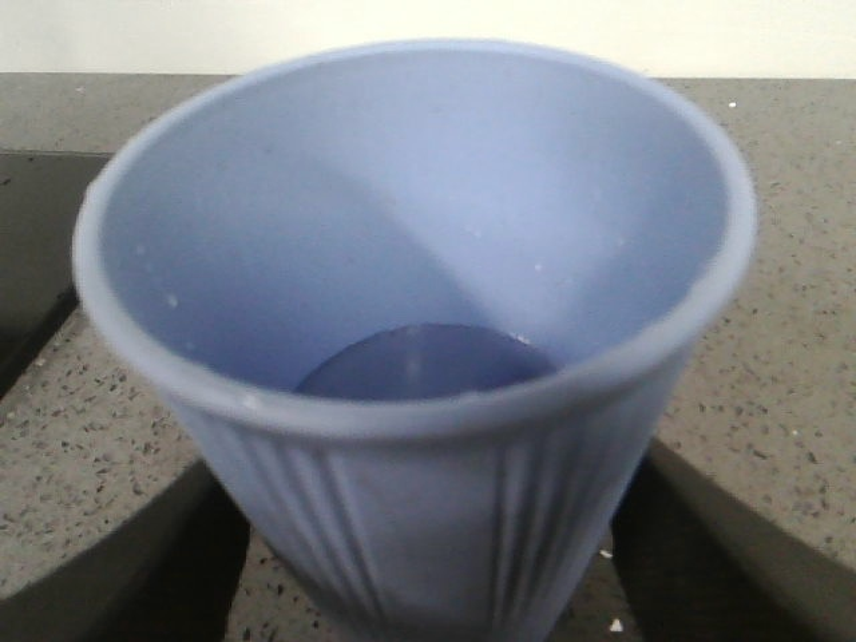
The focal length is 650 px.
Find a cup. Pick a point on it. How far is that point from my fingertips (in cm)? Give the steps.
Where the fingertips would meet: at (436, 484), depth ≈ 11.7 cm
Cup: at (335, 199), depth ≈ 12.0 cm
Ahead = object depth − fingertip depth = 12.0 − 11.7 = 0.3 cm
Right of the fingertips ≈ -1.9 cm
Down from the fingertips ≈ -5.1 cm
Total distance = √(ahead² + right² + down²) = √(0.3² + (-1.9)² + (-5.1)²) = 5.5 cm
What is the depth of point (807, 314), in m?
0.213
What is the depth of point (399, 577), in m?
0.083
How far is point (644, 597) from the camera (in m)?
0.102
